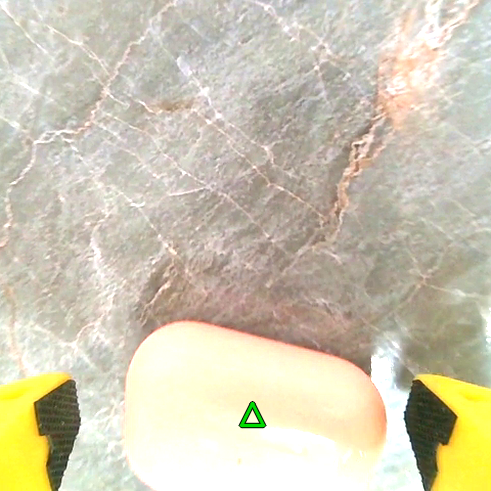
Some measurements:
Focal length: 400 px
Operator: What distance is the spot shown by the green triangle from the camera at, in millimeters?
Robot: 82 mm.
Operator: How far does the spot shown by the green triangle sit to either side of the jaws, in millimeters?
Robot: 2 mm to the right.
